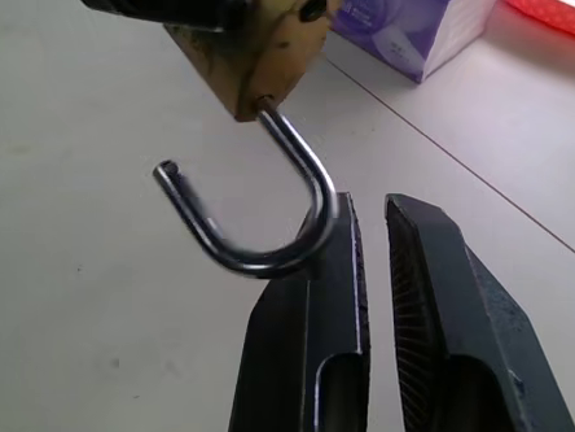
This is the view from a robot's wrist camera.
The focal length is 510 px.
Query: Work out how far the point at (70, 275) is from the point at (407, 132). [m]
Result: about 0.204 meters
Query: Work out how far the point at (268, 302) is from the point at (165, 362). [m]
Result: about 0.157 meters
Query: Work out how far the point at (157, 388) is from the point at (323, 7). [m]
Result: about 0.164 meters
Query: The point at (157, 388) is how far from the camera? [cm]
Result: about 20.5 centimeters
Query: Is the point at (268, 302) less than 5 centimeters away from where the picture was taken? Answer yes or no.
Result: no
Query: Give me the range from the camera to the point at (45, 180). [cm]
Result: about 25.4 centimeters
